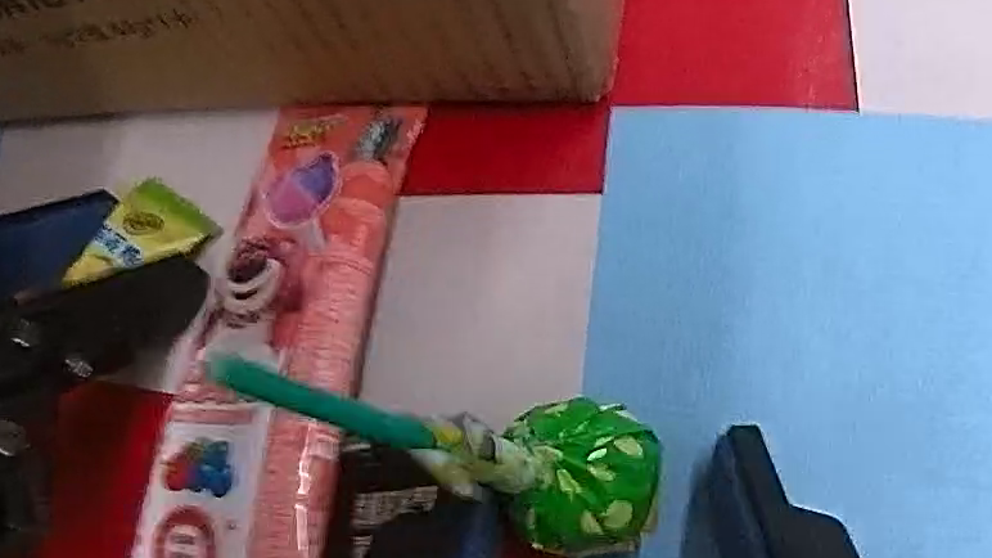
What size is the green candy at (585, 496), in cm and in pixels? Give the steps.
True size ≈ 2.4 cm
Edge pixels: (579, 396), (589, 552)
Size in the image = √((589 − 579)² + (552 − 396)²) = 156 px
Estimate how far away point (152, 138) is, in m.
0.18
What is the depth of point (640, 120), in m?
0.16
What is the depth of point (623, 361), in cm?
13.7
